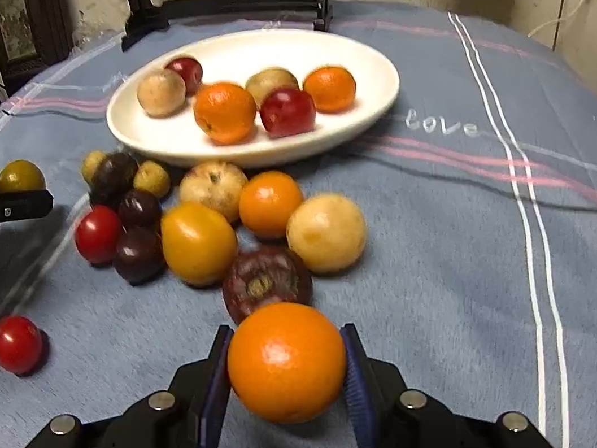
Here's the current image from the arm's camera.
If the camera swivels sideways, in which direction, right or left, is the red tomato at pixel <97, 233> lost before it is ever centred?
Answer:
right
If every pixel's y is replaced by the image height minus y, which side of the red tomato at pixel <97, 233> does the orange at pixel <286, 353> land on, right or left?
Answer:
right
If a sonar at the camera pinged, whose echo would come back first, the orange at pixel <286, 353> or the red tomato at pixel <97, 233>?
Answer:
the orange
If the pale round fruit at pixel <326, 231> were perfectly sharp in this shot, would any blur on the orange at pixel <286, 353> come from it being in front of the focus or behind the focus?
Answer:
in front of the focus
